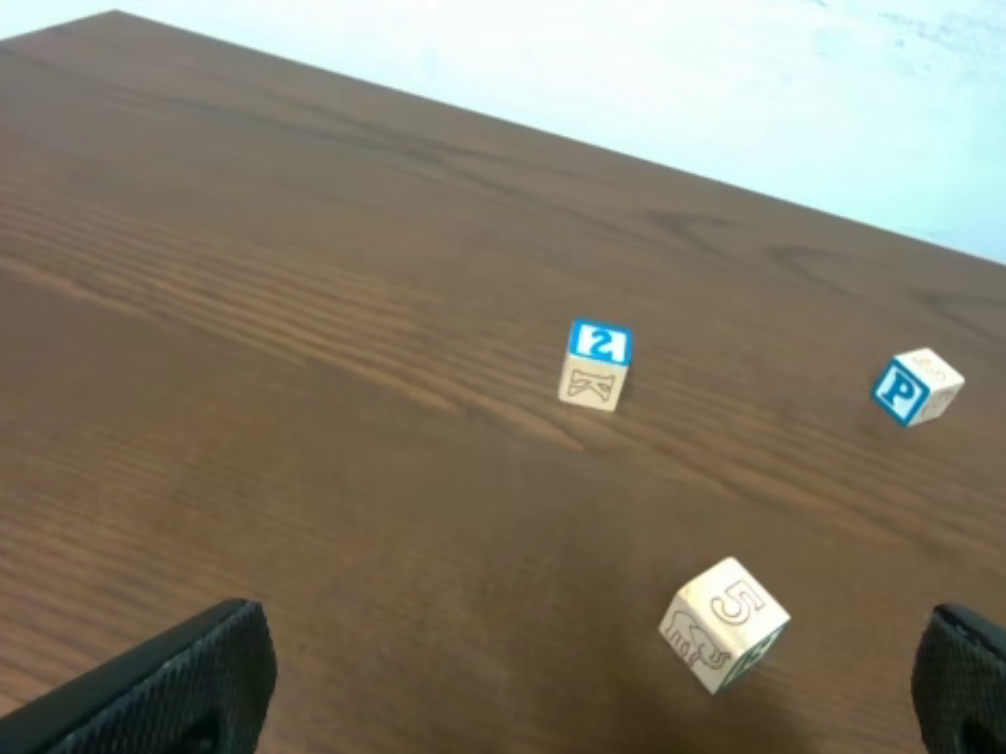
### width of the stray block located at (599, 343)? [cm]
2.8 centimetres.

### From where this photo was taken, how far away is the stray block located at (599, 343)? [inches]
13.2 inches.

